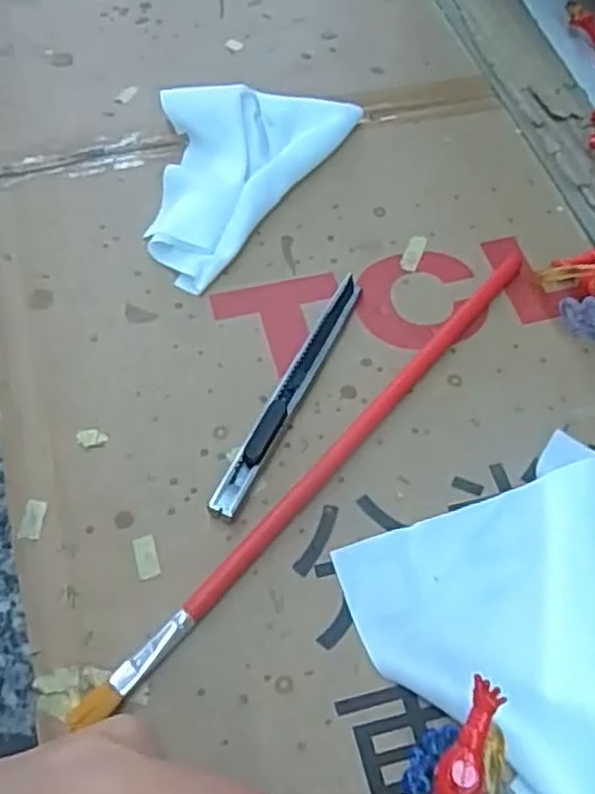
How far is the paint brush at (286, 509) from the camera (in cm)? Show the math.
Opposite edges: (521, 263), (77, 730)
True size across the view ≈ 24.9 cm
Size in pixels = √((521 - 77)² + (730 - 263)²) = 644 px
Focal length ≈ 770 px
Depth = focal length × true size / size in pixels = 770 × 24.9 / 644 = 29.8 cm
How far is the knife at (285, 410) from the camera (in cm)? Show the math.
Opposite edges: (354, 278), (216, 518)
True size across the view ≈ 11.2 cm
Size in pixels = √((354 - 216)² + (518 - 278)²) = 277 px
Depth = focal length × true size / size in pixels = 770 × 11.2 / 277 = 31.1 cm
